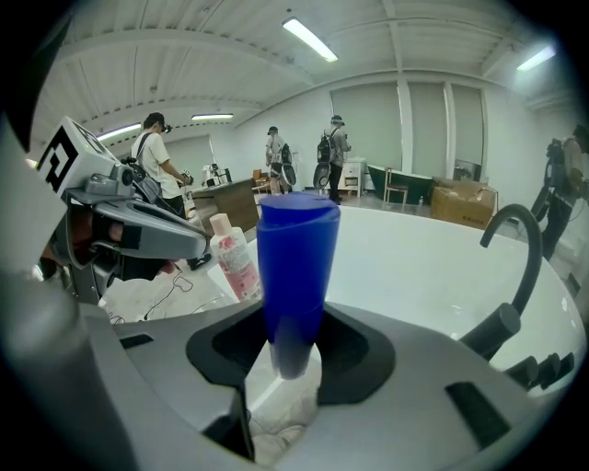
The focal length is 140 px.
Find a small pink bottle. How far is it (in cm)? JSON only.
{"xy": [227, 243], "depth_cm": 22.7}
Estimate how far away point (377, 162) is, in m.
2.79
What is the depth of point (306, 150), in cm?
353.7
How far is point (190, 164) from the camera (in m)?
4.11
